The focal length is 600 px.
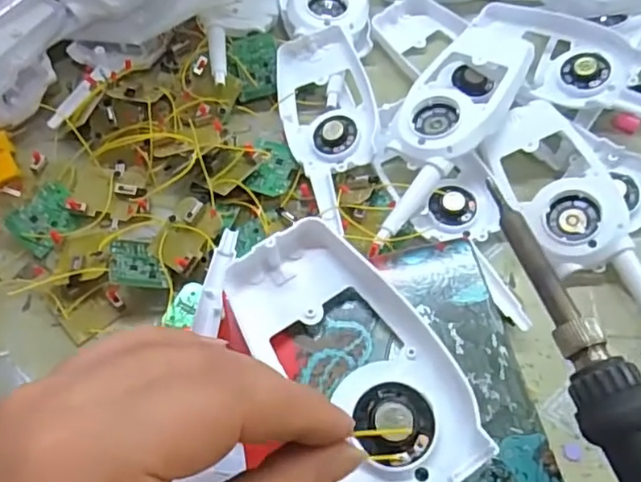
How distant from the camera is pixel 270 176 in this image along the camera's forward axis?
1.217 ft

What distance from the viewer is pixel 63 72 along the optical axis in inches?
17.19

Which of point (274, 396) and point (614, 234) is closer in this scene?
point (274, 396)

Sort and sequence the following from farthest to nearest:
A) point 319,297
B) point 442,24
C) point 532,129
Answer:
point 442,24
point 532,129
point 319,297

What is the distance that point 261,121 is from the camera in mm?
418

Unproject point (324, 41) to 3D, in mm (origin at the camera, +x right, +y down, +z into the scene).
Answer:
(2, -136, 410)

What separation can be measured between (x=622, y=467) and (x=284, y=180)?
25.5cm

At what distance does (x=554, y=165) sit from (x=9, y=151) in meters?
0.352

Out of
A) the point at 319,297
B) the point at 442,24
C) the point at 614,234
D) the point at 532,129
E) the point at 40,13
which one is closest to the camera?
the point at 319,297

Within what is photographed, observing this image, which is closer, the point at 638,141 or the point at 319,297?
the point at 319,297

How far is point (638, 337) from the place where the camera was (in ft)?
1.070

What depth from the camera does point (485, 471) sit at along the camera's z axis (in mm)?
207

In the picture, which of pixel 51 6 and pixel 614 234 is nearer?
pixel 614 234

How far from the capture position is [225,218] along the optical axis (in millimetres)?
360

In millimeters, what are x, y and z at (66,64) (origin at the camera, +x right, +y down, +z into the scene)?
(-187, -130, 437)

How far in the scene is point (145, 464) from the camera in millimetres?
122

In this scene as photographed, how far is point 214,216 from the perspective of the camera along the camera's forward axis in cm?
34.9

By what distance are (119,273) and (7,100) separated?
17.8cm

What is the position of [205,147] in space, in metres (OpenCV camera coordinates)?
(-0.070, -0.058, 0.366)

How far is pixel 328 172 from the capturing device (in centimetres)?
35.8

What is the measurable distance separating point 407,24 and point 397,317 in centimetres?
28.6

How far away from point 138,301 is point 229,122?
14.0cm

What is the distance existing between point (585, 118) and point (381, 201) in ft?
0.482
